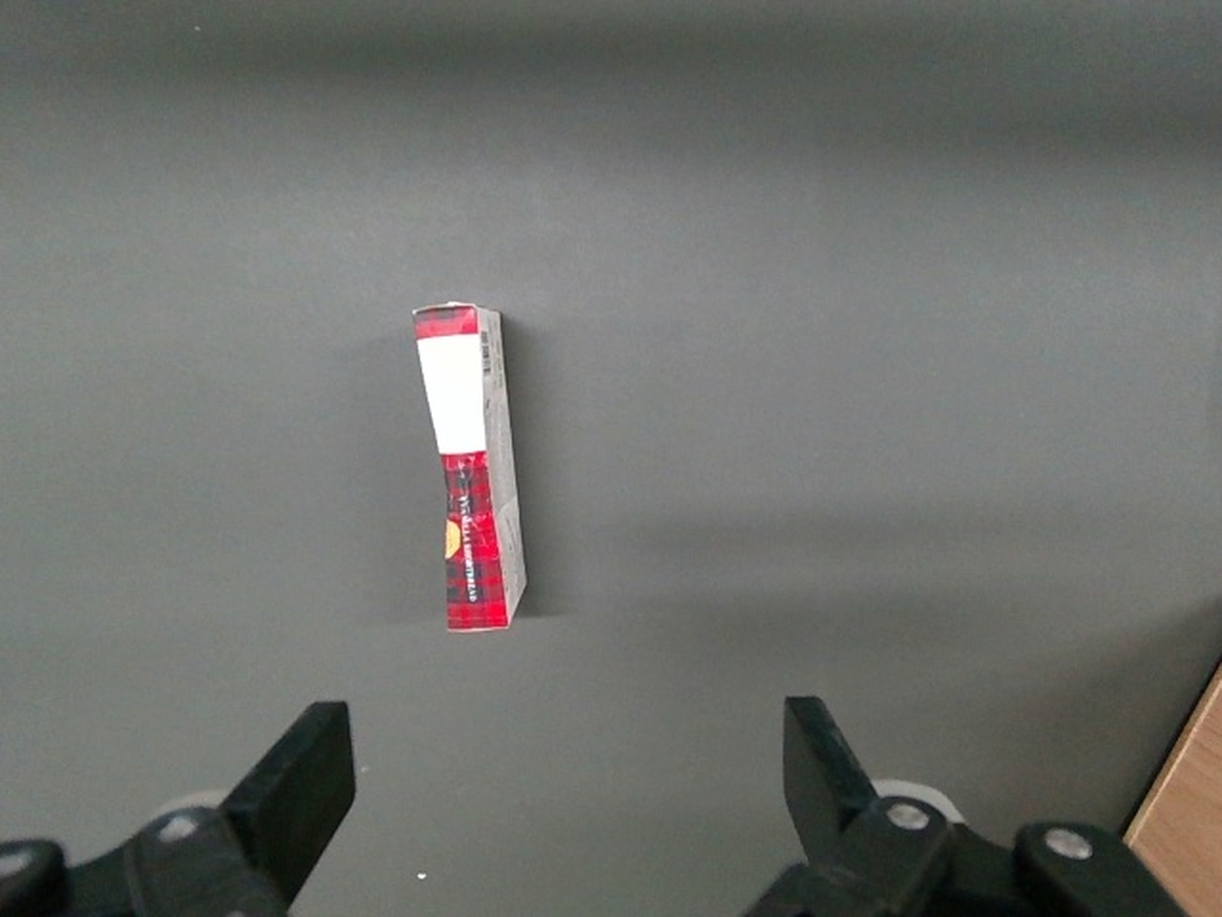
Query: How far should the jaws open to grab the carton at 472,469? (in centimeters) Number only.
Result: 4.9
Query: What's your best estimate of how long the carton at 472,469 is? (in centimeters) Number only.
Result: 21.6
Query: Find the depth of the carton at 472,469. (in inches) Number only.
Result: 18.8
